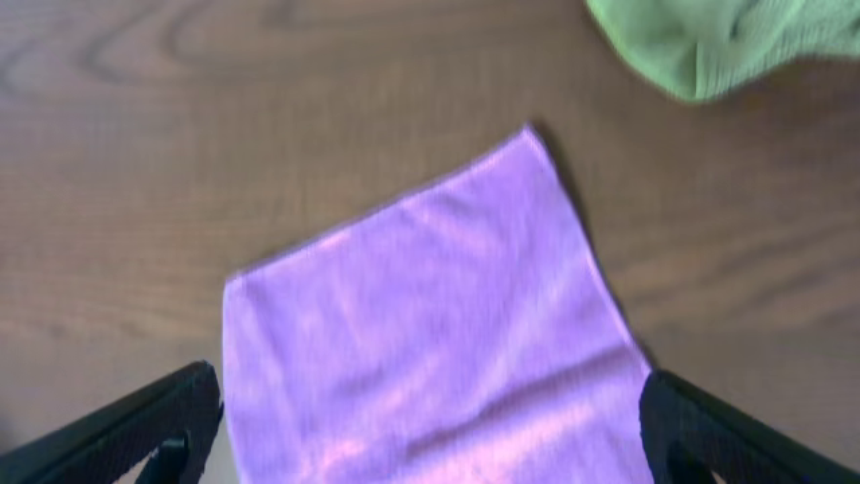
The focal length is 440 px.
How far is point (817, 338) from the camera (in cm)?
23.3
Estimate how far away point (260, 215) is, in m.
0.332
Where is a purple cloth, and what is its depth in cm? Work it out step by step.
Position in the image: (434, 362)
Edges: (225, 316), (613, 304)
Apparent size = √((613 - 225)² + (316 - 304)²) = 388 px
True size ≈ 27.8 cm
Distance from the camera = focal length · true size / apparent size = 440 · 27.8 / 388 = 31.5 cm
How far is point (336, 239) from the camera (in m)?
0.313
